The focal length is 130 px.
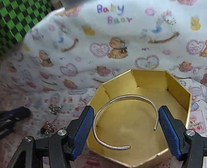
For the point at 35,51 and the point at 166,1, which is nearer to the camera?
the point at 166,1

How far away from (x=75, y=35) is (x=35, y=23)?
0.11 m

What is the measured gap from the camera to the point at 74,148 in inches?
2.93

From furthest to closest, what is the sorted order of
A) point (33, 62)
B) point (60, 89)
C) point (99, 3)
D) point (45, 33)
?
point (60, 89)
point (33, 62)
point (45, 33)
point (99, 3)

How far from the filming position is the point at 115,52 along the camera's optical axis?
17.1 cm

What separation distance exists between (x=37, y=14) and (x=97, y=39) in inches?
5.81

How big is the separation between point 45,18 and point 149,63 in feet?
0.58

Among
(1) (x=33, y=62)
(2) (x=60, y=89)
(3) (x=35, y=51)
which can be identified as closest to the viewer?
(3) (x=35, y=51)

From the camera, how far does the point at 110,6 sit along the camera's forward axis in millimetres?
116

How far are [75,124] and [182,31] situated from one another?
5.78 inches

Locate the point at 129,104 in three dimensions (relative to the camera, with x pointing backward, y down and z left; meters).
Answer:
(-0.178, 0.031, -0.037)

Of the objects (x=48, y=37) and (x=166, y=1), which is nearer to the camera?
(x=166, y=1)

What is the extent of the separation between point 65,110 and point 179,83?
195 millimetres

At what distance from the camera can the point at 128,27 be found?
130mm

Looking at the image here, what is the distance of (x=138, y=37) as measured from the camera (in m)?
0.14

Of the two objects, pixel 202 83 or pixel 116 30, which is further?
pixel 202 83

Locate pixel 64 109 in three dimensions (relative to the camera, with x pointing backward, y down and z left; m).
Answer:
(-0.228, 0.049, 0.076)

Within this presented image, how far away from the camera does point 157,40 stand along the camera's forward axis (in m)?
0.13

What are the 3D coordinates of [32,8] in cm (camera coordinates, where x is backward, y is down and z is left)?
(-17.8, -13.5, 14.2)

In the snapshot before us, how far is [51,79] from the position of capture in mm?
250

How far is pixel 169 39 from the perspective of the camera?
12.8 centimetres

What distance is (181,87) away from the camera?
118 mm

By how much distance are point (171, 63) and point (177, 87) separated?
4.9 cm
